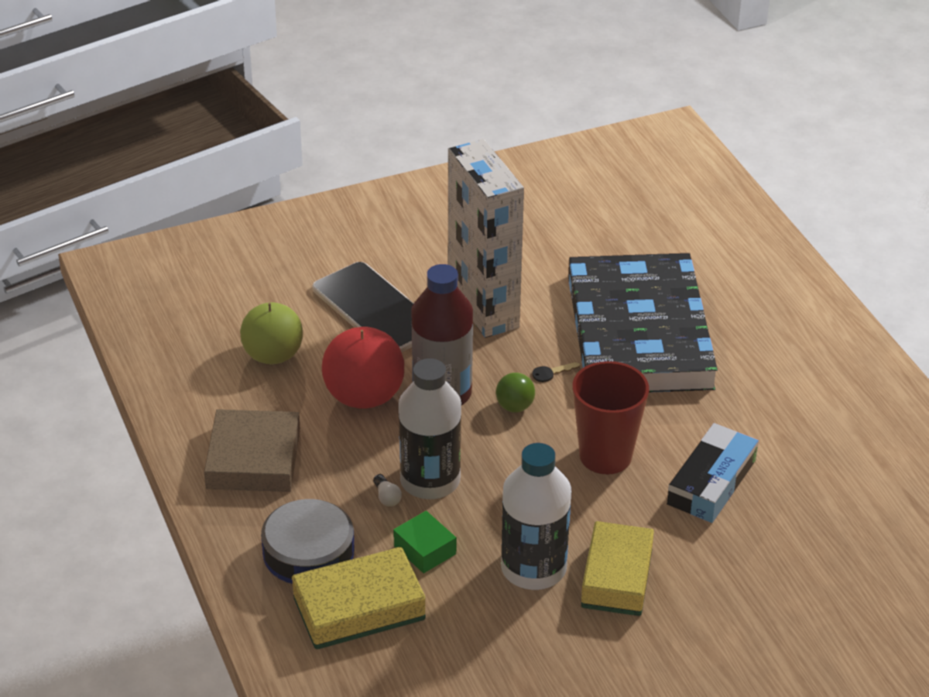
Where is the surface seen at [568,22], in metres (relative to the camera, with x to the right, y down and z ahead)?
(0.194, -0.607, 3.794)

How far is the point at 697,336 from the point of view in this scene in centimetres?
209.6

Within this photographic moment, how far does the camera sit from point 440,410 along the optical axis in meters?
1.89

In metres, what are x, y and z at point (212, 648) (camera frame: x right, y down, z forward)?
(-0.326, 0.388, 2.640)

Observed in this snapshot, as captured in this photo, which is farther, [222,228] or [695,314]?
[222,228]

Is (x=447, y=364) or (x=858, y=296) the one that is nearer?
(x=447, y=364)

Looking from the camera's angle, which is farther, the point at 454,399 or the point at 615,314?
the point at 615,314

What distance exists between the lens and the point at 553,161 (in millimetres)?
2372

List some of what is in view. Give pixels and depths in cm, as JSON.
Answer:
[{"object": "cup", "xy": [608, 414], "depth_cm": 191.4}, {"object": "sponge", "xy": [617, 568], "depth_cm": 184.6}]

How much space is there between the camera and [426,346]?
199.8 cm

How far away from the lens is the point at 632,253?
2.24 metres

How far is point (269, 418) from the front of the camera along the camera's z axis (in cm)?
200.2

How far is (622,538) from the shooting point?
1.88 m

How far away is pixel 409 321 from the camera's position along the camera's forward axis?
2.14m

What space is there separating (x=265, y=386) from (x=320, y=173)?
1.40 meters

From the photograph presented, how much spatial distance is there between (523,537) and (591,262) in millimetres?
453

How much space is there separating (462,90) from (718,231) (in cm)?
141.6

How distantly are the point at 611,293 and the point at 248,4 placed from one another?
44.90 inches
